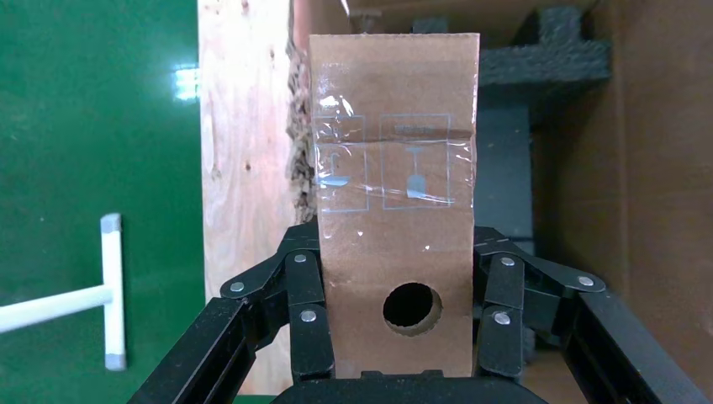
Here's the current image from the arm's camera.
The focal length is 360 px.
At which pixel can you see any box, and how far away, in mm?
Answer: column 392, row 209, 119 millimetres
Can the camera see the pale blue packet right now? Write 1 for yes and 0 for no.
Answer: 0
